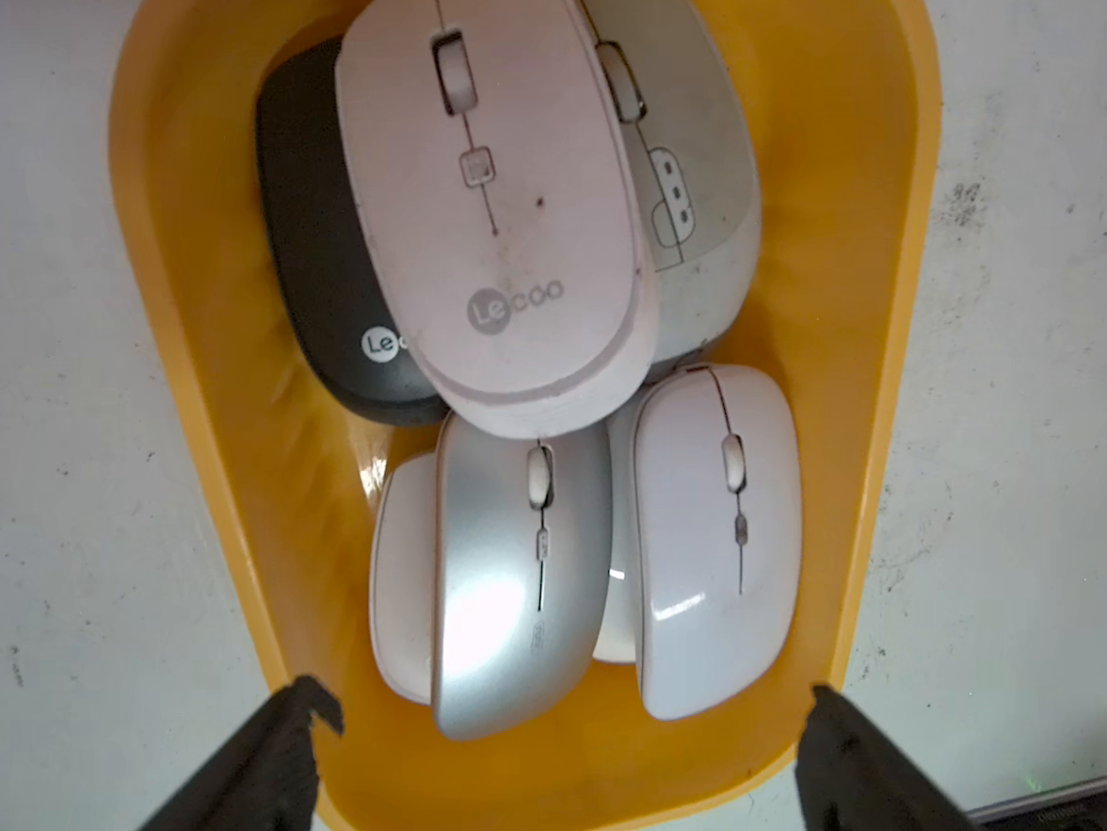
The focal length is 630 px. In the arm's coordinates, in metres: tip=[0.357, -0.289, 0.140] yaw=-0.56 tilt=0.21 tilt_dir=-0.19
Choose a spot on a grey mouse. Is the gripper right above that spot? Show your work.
Grey mouse: at (524, 492)
Spot straight below the gripper: (493, 450)
Offset right in the image ≈ 0.007 m
Offset up in the image ≈ -0.012 m
Image right, in the arm's axes = (cos(yaw), sin(yaw)) = (cos(-0.56), sin(-0.56)) = (0.847, -0.531)
Image up, in the arm's axes = (-sin(yaw), cos(yaw)) = (0.531, 0.847)
Move = offset right × image right + offset up × image up = 0.007 × (0.847, -0.531) + (-0.012) × (0.531, 0.847) = (0.000, -0.014) m
Target = tip + move = (0.357, -0.289) + (0.000, -0.014) = (0.357, -0.303) m
Length of the move = √(0.000² + (-0.014)²) = 0.014 m
Lined up (within 0.02 m)? 0.014 < 0.02, so yes
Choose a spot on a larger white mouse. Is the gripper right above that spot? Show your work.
Larger white mouse: at (487, 162)
Spot straight below the gripper: (493, 450)
Offset right in the image ≈ -0.001 m
Offset up in the image ≈ 0.070 m
Image right, in the arm's axes = (cos(yaw), sin(yaw)) = (cos(-0.56), sin(-0.56)) = (0.847, -0.531)
Image up, in the arm's axes = (-sin(yaw), cos(yaw)) = (0.531, 0.847)
Move = offset right × image right + offset up × image up = -0.001 × (0.847, -0.531) + 0.070 × (0.531, 0.847) = (0.036, 0.060) m
Target = tip + move = (0.357, -0.289) + (0.036, 0.060) = (0.393, -0.229) m
Length of the move = √(0.036² + 0.060²) = 0.070 m
Lined up (within 0.02 m)? 0.070 ≥ 0.02, so no
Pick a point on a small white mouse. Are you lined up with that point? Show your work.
Small white mouse: at (718, 484)
Spot straight below the gripper: (493, 450)
Offset right in the image ≈ 0.063 m
Offset up in the image ≈ -0.014 m
Image right, in the arm's axes = (cos(yaw), sin(yaw)) = (cos(-0.56), sin(-0.56)) = (0.847, -0.531)
Image up, in the arm's axes = (-sin(yaw), cos(yaw)) = (0.531, 0.847)
Move = offset right × image right + offset up × image up = 0.063 × (0.847, -0.531) + (-0.014) × (0.531, 0.847) = (0.046, -0.045) m
Target = tip + move = (0.357, -0.289) + (0.046, -0.045) = (0.403, -0.334) m
Length of the move = √(0.046² + (-0.045)²) = 0.064 m
Lined up (within 0.02 m)? 0.064 ≥ 0.02, so no
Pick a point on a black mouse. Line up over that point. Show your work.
Black mouse: at (360, 363)
Spot straight below the gripper: (493, 450)
Offset right in the image ≈ -0.033 m
Offset up in the image ≈ 0.022 m
Image right, in the arm's axes = (cos(yaw), sin(yaw)) = (cos(-0.56), sin(-0.56)) = (0.847, -0.531)
Image up, in the arm's axes = (-sin(yaw), cos(yaw)) = (0.531, 0.847)
Move = offset right × image right + offset up × image up = -0.033 × (0.847, -0.531) + 0.022 × (0.531, 0.847) = (-0.016, 0.036) m
Target = tip + move = (0.357, -0.289) + (-0.016, 0.036) = (0.341, -0.253) m
Length of the move = √((-0.016)² + 0.036²) = 0.039 m
Lined up already (within 0.02 m)? 0.039 ≥ 0.02, so no
